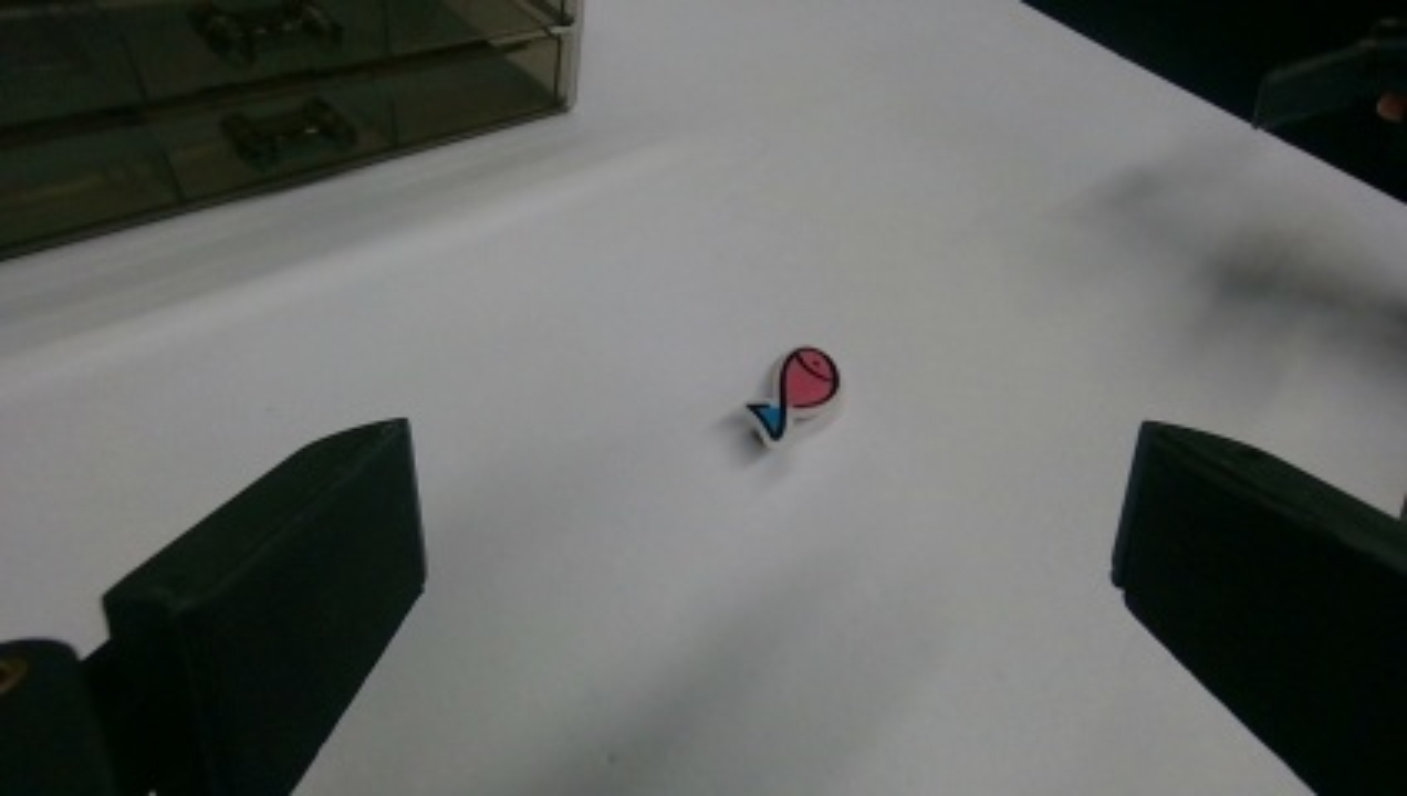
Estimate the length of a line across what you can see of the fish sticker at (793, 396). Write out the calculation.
Physical size ≈ 1.9 cm
Opposite edges: (775, 378), (817, 420)
Apparent size = √((817 − 775)² + (420 − 378)²) = 59 px
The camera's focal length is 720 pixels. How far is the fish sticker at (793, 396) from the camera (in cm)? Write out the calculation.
Depth = focal length × physical size ÷ apparent size = 720 × 1.9 ÷ 59 = 23.2 cm
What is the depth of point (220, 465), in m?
0.180
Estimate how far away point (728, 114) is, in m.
0.343
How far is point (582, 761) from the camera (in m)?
0.156
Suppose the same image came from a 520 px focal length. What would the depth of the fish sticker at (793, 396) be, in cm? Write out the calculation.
Depth = focal length × physical size ÷ apparent size = 520 × 1.9 ÷ 59 = 16.7 cm
